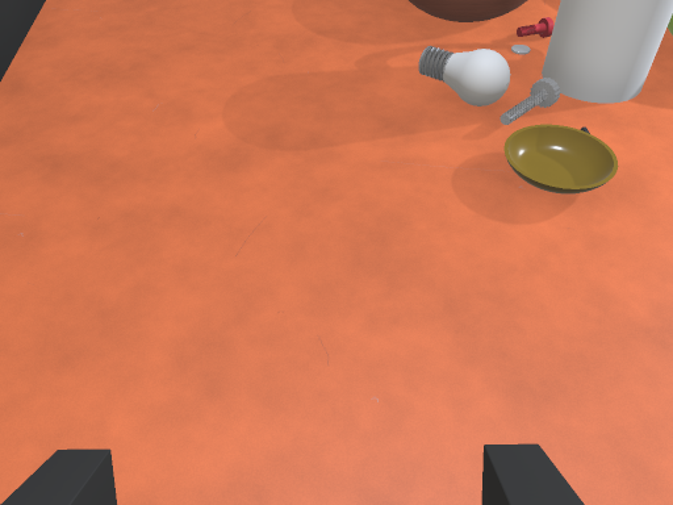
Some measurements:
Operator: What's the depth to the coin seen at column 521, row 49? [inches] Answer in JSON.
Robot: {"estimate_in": 22.3}
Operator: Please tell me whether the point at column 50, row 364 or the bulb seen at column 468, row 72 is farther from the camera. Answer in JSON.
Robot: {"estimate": "bulb seen at column 468, row 72"}
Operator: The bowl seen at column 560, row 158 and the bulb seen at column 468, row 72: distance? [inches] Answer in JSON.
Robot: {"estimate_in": 4.0}
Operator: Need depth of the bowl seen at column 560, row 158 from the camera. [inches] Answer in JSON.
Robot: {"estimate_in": 17.1}
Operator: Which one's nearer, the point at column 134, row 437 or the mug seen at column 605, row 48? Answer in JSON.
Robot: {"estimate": "point at column 134, row 437"}
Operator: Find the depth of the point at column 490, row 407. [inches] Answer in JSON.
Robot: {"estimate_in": 11.5}
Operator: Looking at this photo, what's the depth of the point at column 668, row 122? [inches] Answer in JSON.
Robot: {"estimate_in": 18.7}
